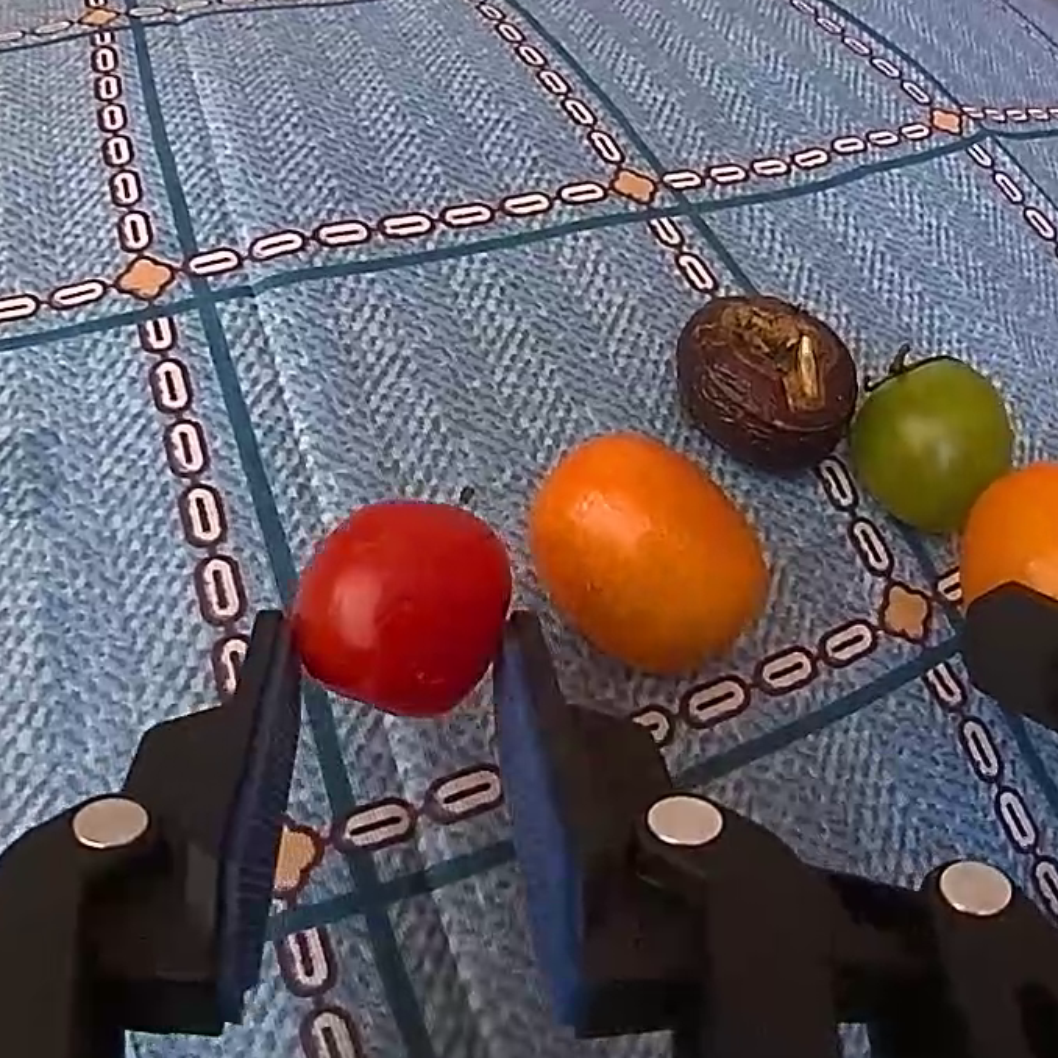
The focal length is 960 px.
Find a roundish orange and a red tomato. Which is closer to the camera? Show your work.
Roundish orange: pixel (637, 546), depth ~ 14.3 cm
Red tomato: pixel (403, 603), depth ~ 11.1 cm
Depths: 11.1 < 14.3
Closer to the camera: red tomato
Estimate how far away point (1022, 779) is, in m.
0.14
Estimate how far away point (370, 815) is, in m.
0.14
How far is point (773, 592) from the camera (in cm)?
17.2
